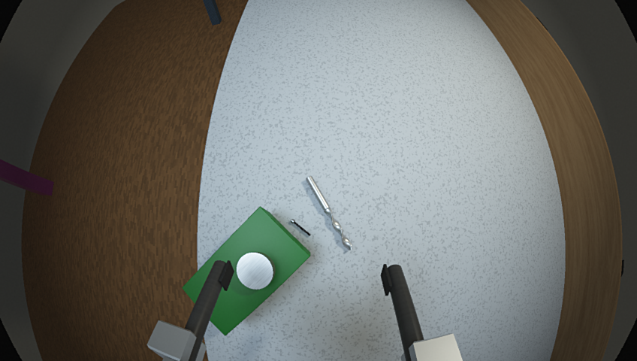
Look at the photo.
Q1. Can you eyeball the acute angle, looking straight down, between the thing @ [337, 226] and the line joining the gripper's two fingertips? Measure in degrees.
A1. 60

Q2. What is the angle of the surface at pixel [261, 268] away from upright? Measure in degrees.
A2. 90

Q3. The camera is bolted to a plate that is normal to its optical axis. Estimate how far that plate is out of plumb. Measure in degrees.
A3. 75

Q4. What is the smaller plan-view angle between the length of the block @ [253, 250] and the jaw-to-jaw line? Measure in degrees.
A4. 47

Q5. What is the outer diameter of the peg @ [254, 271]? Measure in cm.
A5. 3

